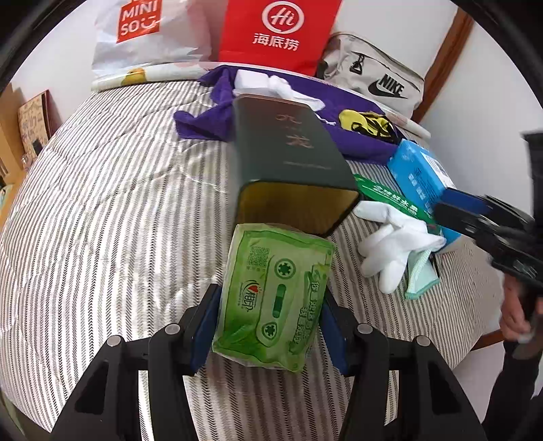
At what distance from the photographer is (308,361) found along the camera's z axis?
0.120 m

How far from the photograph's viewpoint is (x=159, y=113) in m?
0.219

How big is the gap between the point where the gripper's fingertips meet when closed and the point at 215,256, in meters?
0.043

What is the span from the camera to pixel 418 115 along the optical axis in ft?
1.823

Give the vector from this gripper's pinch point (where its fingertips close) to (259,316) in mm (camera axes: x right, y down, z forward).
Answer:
(-4, 3, -38)

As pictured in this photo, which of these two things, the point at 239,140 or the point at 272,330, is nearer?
the point at 272,330

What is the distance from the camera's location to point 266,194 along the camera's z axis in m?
0.112

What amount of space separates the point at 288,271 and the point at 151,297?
0.092 meters

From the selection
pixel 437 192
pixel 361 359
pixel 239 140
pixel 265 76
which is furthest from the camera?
pixel 265 76

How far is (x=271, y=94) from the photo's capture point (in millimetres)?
212

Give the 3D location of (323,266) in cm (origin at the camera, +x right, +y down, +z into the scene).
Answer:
(2.8, 1.5, 10.1)

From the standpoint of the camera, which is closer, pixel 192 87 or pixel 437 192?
pixel 437 192

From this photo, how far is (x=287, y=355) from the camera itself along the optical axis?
9.1cm

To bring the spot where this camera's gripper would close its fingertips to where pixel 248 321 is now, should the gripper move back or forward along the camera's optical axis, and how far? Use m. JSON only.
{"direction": "back", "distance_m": 0.038}

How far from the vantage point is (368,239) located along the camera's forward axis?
16.8 centimetres

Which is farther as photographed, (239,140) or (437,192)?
(437,192)

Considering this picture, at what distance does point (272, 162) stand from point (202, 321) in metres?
0.088

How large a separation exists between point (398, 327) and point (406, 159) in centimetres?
21.9

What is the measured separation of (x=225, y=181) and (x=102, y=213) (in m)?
0.116

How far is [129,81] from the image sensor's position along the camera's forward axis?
24.0 cm

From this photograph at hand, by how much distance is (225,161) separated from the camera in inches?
7.64

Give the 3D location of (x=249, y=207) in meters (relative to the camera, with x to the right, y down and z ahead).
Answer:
(-0.011, -0.016, 0.121)

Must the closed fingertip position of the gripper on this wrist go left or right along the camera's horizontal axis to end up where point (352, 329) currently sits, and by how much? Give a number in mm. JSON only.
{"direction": "right", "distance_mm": 35}

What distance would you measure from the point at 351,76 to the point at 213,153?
424mm

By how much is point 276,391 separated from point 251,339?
0.052 m

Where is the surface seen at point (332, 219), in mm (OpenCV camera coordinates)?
(47, -12, 146)

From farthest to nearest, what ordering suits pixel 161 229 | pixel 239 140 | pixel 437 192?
1. pixel 437 192
2. pixel 161 229
3. pixel 239 140
